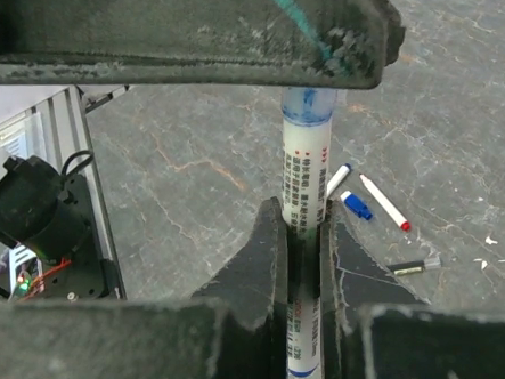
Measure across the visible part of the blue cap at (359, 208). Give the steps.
Actual span ≈ 4.0 cm
Edge pixels: (343, 192), (370, 218)
Span in pixels = √((370 - 343)² + (218 - 192)²) = 37 px
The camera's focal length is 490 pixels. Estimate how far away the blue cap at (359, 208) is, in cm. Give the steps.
Distance from the camera = focal length · actual span / span in pixels = 490 · 4.0 / 37 = 53.0 cm
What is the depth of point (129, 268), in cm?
55.5
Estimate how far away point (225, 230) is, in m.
0.55
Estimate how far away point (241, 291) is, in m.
0.08
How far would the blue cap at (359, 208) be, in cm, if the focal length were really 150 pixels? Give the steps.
Distance from the camera = focal length · actual span / span in pixels = 150 · 4.0 / 37 = 16.2 cm
